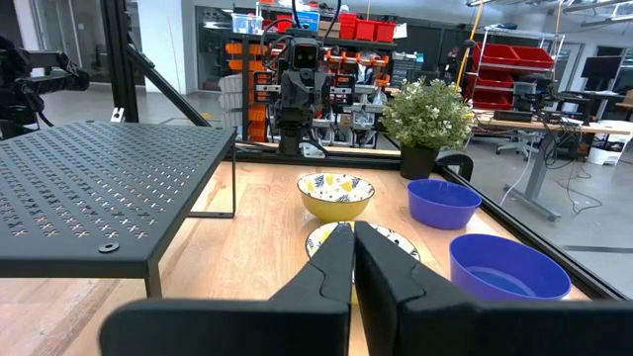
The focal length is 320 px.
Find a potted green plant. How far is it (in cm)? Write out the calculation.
Position in the image: (425, 119)
Edges: (395, 137), (469, 110)
Span in the image = √((469 − 395)² + (137 − 110)²) = 79 px
True span ≈ 15.3 cm
Depth = focal length × true span / span in the image = 320 × 15.3 / 79 = 62.0 cm
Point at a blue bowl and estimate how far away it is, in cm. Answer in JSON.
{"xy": [499, 268], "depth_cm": 40.3}
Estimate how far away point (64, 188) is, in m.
0.231
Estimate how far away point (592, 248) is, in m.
2.214
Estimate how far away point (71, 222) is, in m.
0.189
